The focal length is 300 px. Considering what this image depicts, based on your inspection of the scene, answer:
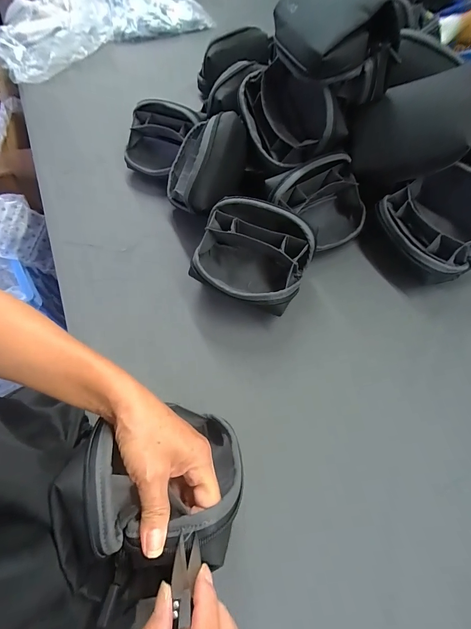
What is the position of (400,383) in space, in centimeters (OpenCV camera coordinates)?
(27.3, 11.5, 49.1)

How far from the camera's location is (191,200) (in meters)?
0.49

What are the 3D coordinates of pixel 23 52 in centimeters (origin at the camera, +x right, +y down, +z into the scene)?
(-77.5, -95.9, 108.4)

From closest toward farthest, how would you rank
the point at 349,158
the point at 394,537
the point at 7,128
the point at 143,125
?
the point at 394,537 → the point at 349,158 → the point at 143,125 → the point at 7,128

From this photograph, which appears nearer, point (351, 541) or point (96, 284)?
point (351, 541)

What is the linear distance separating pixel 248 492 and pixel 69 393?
1.187ft

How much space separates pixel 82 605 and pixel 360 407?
0.43m

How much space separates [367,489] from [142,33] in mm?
1688

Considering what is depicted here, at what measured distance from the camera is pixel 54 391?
24.6 centimetres

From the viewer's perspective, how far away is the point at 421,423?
1.559 feet

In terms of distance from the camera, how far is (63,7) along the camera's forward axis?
1398 mm

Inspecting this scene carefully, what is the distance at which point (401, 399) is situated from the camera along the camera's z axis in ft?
1.60

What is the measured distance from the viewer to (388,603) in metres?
0.37

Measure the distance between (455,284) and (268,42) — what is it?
2.379 ft

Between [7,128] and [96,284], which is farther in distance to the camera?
[7,128]

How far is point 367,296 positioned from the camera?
512 millimetres

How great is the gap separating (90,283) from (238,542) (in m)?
0.48

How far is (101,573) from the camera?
22.5cm

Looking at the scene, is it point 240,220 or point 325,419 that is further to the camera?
point 325,419

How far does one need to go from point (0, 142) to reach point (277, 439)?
71.11 inches

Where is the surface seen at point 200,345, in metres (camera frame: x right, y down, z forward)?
(-0.057, 0.051, 0.483)

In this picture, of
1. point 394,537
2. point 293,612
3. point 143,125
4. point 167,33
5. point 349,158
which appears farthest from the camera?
point 167,33

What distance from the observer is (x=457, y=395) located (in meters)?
0.47
